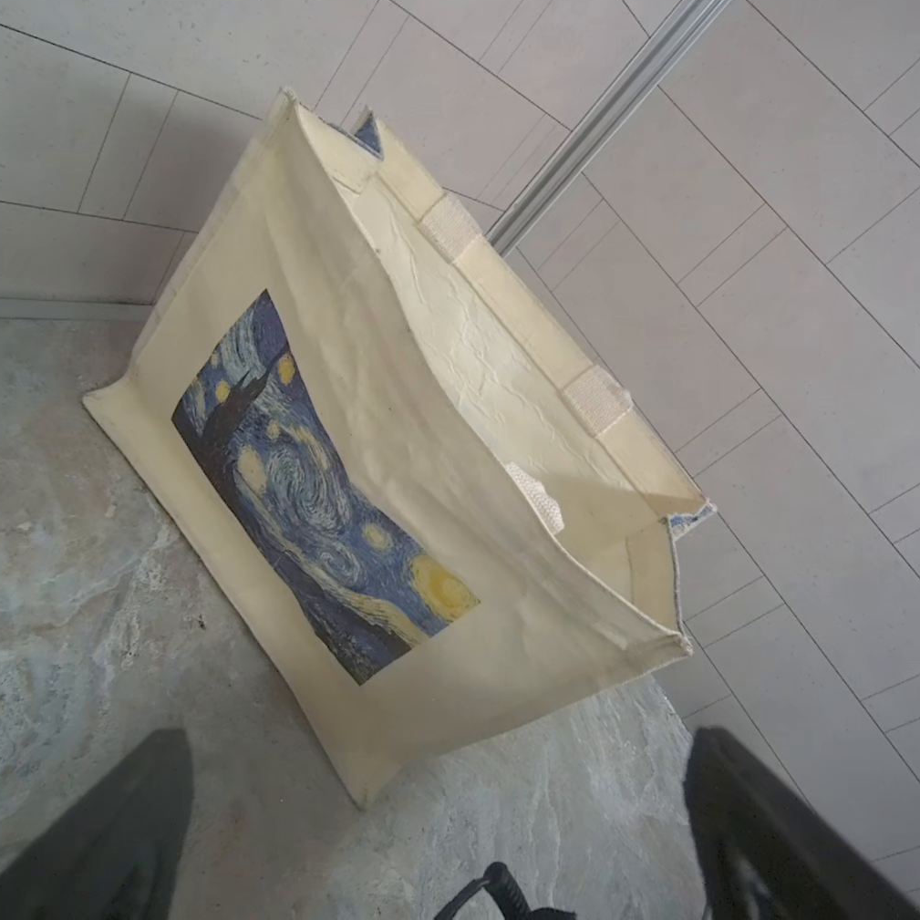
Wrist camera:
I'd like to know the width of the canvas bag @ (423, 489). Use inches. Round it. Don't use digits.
Twelve inches

